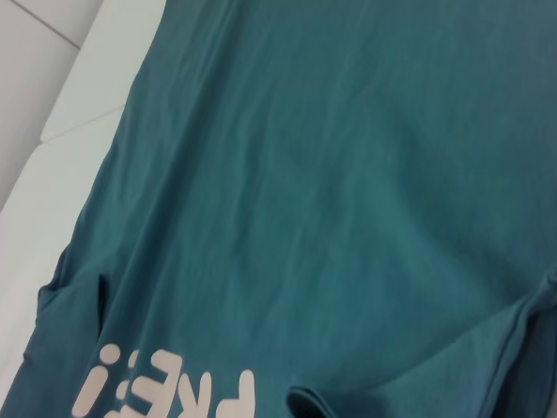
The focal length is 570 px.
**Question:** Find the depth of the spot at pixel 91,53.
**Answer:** 33.3 in

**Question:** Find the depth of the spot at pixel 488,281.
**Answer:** 9.5 in

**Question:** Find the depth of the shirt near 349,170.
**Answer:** 13.2 in

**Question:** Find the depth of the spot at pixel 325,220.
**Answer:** 13.0 in

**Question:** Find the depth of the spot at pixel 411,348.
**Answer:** 9.9 in

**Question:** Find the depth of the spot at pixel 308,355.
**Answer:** 11.5 in

